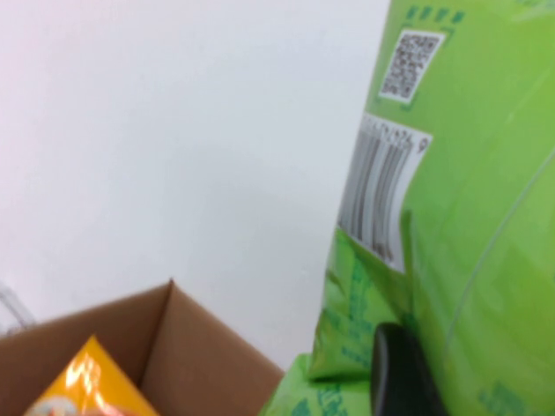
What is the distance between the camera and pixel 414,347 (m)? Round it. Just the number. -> 0.10
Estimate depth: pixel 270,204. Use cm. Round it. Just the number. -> 36
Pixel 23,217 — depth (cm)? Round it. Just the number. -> 51
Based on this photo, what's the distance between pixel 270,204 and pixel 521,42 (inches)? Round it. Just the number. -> 11
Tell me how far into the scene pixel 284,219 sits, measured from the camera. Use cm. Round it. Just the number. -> 35
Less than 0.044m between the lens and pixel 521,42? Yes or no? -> No.
